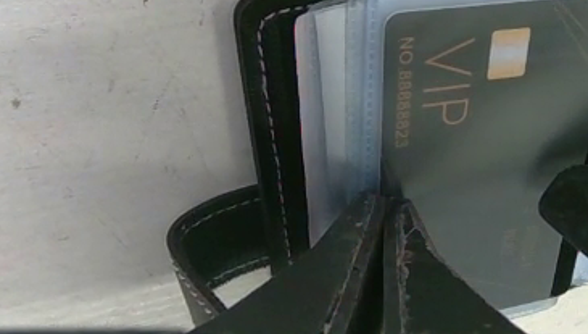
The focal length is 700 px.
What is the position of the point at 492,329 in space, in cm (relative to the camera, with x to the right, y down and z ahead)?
(2.2, 1.8, 7.6)

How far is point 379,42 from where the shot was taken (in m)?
0.127

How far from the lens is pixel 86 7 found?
11.8 cm

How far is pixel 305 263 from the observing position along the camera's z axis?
104 millimetres

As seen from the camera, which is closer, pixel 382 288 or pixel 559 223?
pixel 382 288

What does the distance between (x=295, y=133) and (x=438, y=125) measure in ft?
0.097

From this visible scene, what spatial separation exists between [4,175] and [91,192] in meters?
0.015

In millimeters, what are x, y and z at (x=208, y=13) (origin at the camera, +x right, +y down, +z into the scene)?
(-14, -27, 124)

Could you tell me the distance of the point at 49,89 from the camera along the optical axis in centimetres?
12.3

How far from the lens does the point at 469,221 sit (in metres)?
0.156

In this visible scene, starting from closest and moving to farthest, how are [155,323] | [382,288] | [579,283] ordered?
[382,288] < [155,323] < [579,283]

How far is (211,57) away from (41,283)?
0.183 ft

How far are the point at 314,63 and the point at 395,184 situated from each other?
3.3 centimetres

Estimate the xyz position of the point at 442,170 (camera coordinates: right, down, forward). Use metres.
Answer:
(0.032, 0.001, 0.147)

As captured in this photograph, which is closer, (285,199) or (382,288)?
(382,288)

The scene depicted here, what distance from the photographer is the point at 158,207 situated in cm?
14.3

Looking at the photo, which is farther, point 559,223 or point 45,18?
point 559,223

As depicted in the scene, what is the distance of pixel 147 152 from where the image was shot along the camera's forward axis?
0.135 meters

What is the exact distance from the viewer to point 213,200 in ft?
0.473

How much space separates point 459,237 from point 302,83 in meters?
0.056

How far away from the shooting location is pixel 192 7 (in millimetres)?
122

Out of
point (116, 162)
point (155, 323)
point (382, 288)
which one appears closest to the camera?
point (382, 288)
